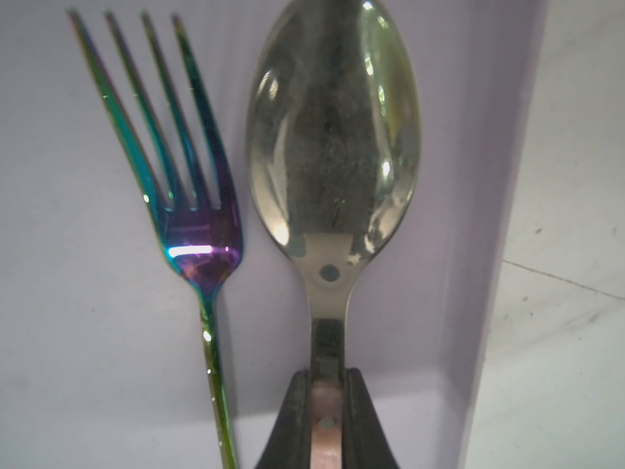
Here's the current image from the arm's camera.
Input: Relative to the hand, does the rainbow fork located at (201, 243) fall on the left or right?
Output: I'm going with left.
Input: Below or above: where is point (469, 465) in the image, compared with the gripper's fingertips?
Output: In the image, point (469, 465) is below the gripper's fingertips.
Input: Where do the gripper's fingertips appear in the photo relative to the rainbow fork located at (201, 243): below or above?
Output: The gripper's fingertips appear below the rainbow fork located at (201, 243) in the photo.
